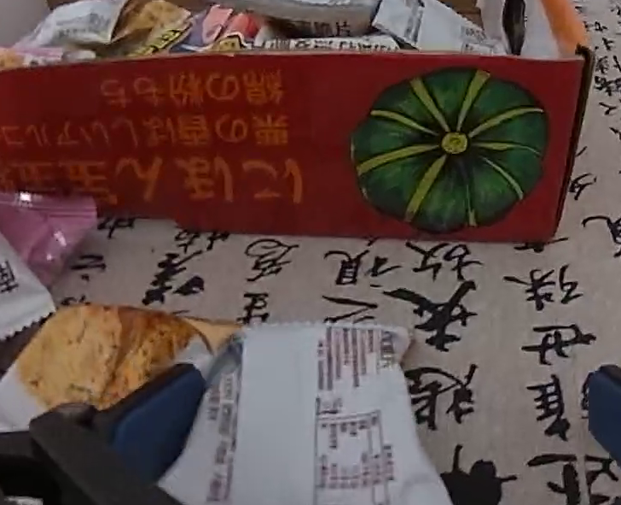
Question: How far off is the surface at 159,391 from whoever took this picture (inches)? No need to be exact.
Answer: 5

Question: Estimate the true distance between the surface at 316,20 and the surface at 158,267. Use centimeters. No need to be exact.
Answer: 10

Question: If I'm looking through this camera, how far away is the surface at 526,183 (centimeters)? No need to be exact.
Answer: 19

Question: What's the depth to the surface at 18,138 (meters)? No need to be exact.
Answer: 0.21

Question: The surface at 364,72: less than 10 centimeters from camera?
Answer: No

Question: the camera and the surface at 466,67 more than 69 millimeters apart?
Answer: Yes

